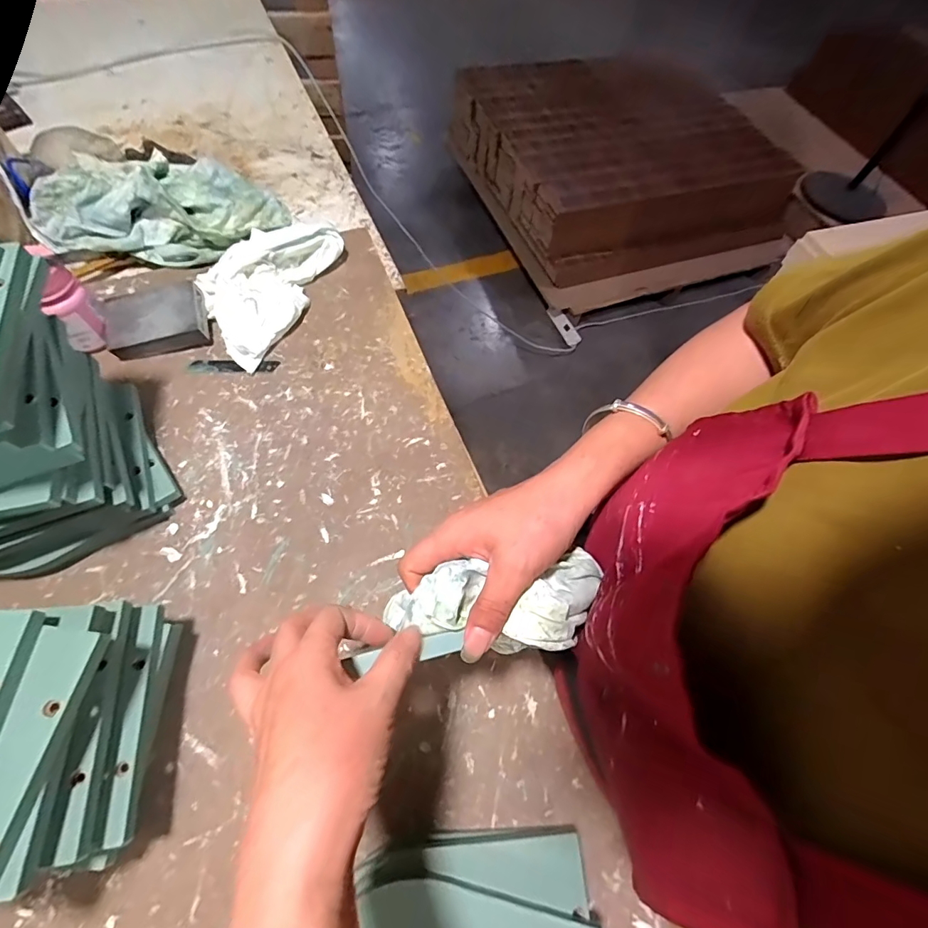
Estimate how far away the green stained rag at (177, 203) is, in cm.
59.0
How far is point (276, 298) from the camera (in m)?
0.533
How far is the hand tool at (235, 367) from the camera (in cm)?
52.2
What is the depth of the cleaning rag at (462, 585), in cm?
27.9
